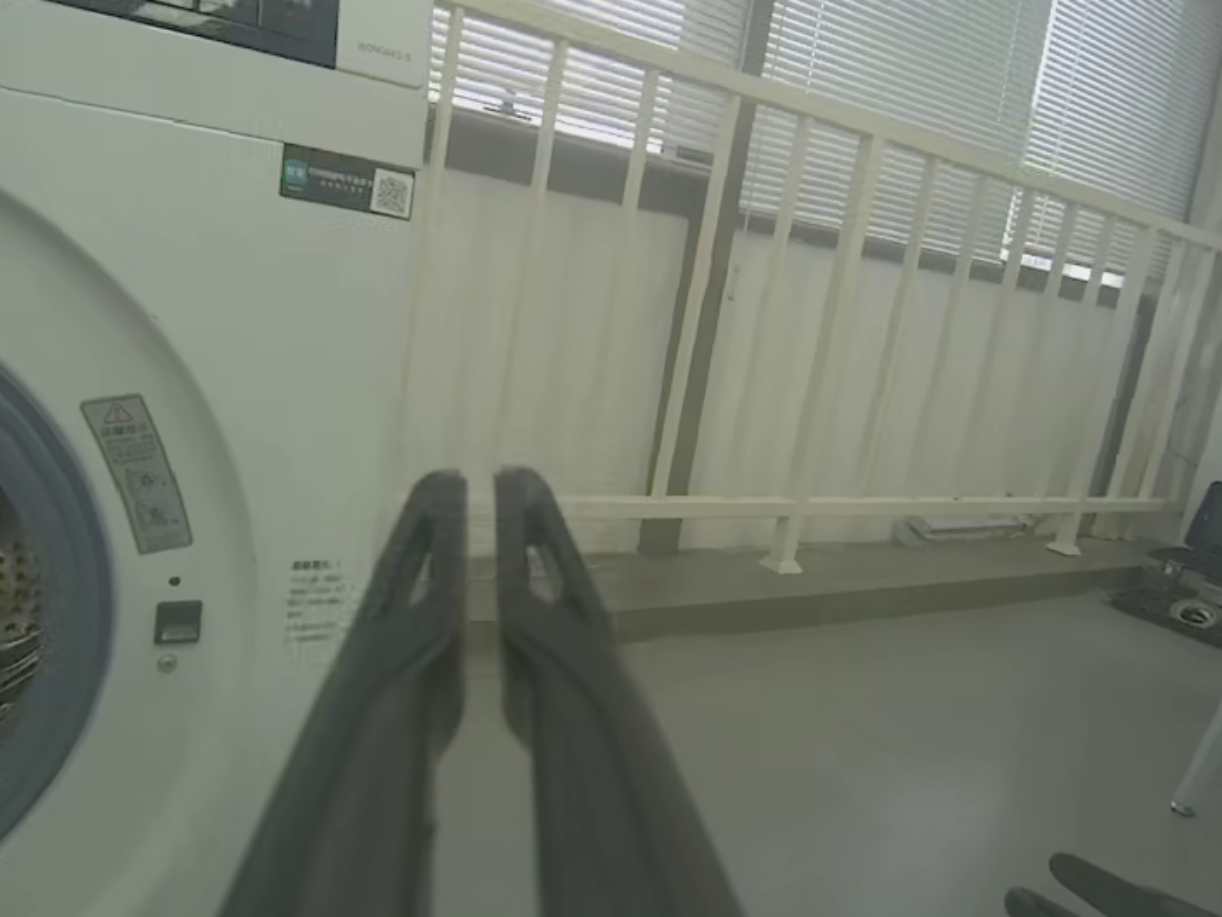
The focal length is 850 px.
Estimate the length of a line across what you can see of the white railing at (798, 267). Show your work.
Actual size ≈ 89.8 cm
Edges: (718, 519), (850, 104)
Size in the image = sqrt((850 - 718)^2 + (519 - 104)^2) = 435 px
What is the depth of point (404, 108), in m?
0.41
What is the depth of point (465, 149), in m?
1.45
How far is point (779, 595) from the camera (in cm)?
177.9
